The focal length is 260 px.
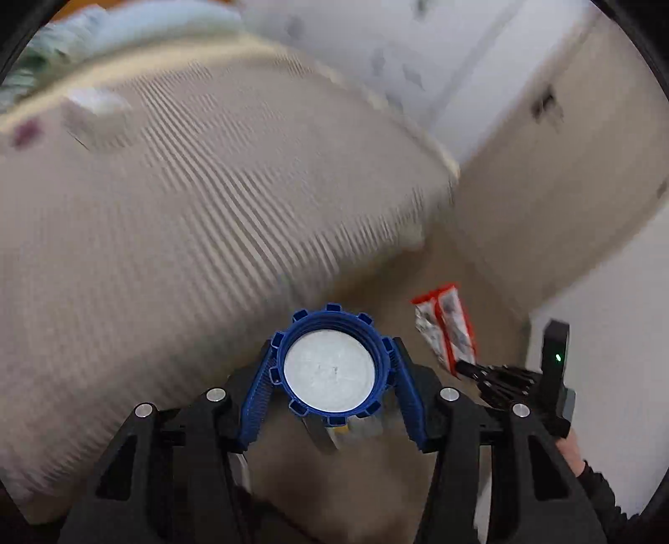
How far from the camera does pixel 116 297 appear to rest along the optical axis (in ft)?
0.54

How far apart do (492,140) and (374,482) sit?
58.10 inches

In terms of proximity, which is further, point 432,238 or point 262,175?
point 432,238

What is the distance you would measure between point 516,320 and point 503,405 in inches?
54.04

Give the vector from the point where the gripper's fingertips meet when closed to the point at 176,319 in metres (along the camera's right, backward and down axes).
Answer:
(-0.128, -0.055, -0.003)

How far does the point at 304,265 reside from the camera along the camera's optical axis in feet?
0.90

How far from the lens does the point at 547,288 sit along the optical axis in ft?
3.48

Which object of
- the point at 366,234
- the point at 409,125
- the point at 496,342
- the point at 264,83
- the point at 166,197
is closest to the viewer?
the point at 166,197

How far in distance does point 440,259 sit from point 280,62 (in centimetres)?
111.9

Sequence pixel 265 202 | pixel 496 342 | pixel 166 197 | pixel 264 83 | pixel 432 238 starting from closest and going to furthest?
1. pixel 166 197
2. pixel 265 202
3. pixel 264 83
4. pixel 496 342
5. pixel 432 238

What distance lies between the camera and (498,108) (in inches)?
32.45

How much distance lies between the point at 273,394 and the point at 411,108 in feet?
4.76

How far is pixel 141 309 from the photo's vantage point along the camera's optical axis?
0.564 feet

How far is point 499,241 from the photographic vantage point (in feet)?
3.88

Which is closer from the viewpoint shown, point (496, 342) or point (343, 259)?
point (343, 259)

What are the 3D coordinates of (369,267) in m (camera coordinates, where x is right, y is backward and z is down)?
(0.058, -0.385, -0.020)

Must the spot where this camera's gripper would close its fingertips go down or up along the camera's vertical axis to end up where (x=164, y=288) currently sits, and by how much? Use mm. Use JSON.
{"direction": "up", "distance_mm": 28}

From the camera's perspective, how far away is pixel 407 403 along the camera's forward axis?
0.09 m

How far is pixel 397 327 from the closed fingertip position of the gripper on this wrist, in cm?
79.7

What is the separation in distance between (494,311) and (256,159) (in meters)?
1.35

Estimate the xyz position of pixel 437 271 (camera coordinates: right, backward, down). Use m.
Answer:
(0.497, -1.142, -0.046)

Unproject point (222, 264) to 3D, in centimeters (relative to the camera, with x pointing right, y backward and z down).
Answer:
(-10.3, -22.9, -1.6)

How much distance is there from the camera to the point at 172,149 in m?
0.28

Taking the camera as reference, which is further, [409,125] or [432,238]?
[432,238]

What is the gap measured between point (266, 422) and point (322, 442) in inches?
6.22

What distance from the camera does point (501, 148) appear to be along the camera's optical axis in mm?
933

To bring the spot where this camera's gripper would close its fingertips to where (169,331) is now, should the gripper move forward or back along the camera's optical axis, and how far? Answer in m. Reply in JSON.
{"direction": "forward", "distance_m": 0.048}
